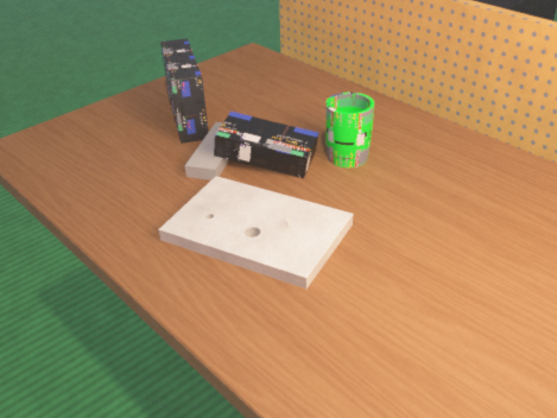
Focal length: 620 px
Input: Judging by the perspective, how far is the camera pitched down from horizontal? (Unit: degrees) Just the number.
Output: 36
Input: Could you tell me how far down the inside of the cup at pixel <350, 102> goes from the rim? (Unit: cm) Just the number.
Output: 8.7
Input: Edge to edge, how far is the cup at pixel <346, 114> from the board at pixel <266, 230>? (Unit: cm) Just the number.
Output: 12.1
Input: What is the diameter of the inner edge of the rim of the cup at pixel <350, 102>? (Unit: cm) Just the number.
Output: 5.9
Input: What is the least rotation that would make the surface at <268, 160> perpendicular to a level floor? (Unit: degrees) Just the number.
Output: 0
